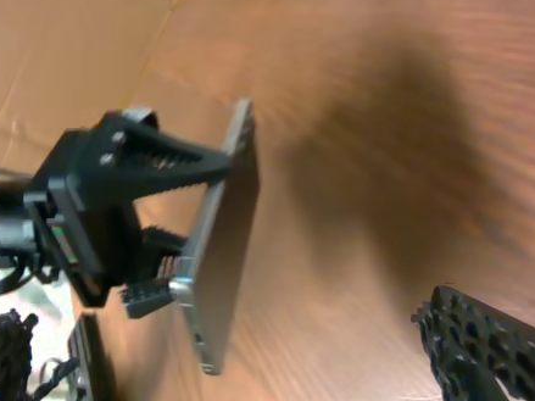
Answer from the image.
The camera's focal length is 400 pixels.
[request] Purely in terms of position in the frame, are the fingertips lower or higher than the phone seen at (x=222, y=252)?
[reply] Lower.
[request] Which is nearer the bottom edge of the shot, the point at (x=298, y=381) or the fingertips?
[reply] The point at (x=298, y=381).
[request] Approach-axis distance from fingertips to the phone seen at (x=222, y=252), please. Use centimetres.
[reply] Approx. 9.6 centimetres.
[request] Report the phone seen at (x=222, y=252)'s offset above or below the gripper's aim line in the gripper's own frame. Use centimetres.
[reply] Down: 4.0 centimetres.
